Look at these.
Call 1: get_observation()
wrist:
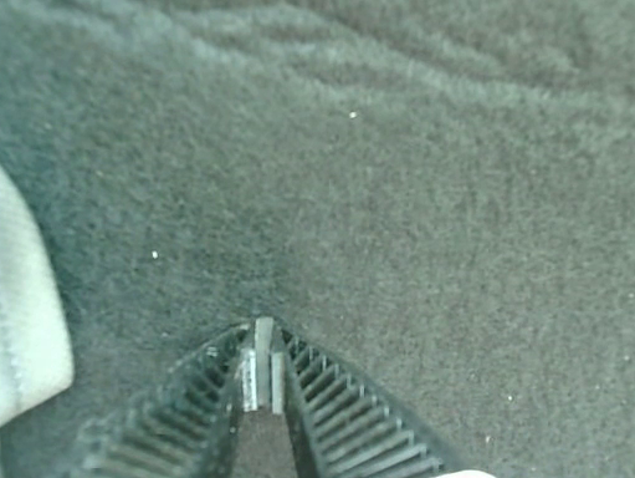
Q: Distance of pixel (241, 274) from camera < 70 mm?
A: no
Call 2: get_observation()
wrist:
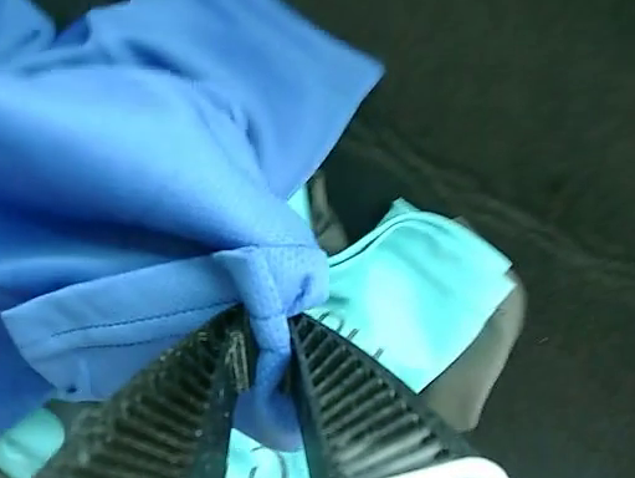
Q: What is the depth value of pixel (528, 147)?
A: It's about 247 mm away.
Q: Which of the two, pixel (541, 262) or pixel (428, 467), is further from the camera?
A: Pixel (541, 262) lies farther out.
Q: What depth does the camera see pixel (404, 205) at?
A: About 252 mm.
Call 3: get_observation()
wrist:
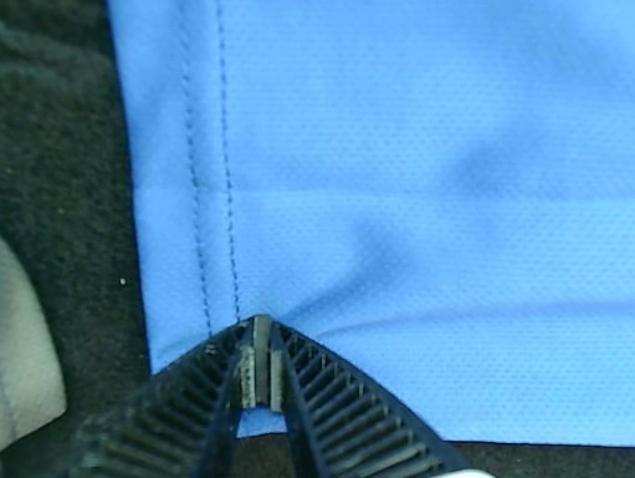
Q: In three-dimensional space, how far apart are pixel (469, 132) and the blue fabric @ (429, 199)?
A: They're about 16 mm apart.
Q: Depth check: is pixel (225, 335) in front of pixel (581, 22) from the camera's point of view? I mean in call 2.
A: yes
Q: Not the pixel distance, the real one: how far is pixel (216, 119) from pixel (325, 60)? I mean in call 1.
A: It's about 31 mm.
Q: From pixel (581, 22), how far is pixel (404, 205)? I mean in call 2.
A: Close to 106 mm.
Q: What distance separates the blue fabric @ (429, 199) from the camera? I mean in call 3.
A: Somewhere near 121 mm.
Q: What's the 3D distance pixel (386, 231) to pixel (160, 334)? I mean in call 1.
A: Around 65 mm.
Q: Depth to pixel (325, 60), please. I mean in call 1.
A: It's about 141 mm away.
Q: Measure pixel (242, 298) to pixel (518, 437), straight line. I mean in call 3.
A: approx 68 mm
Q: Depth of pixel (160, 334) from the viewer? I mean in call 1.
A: Approximately 147 mm.
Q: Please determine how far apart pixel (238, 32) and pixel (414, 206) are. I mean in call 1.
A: Close to 62 mm.
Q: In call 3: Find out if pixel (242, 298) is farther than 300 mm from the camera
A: no
